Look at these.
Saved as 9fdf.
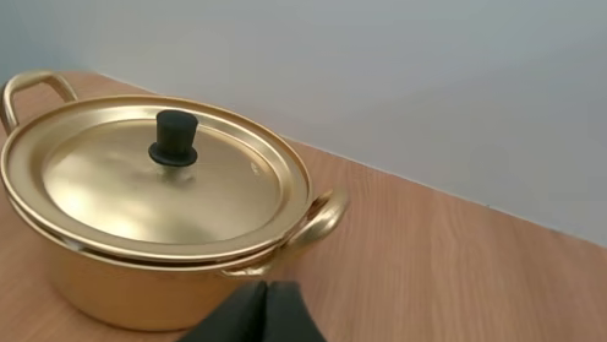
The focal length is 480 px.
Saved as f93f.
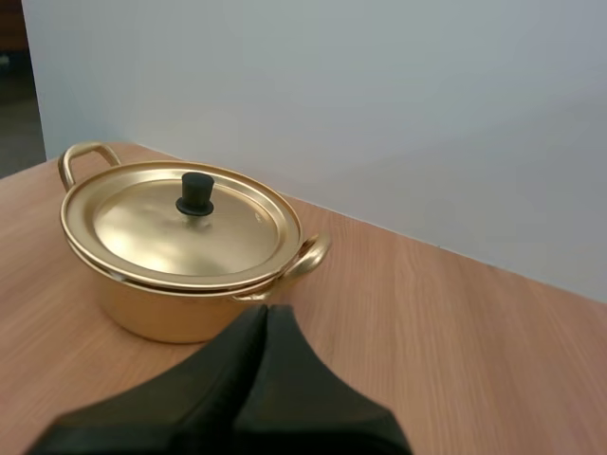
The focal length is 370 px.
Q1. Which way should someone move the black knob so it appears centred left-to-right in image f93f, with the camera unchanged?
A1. Right.

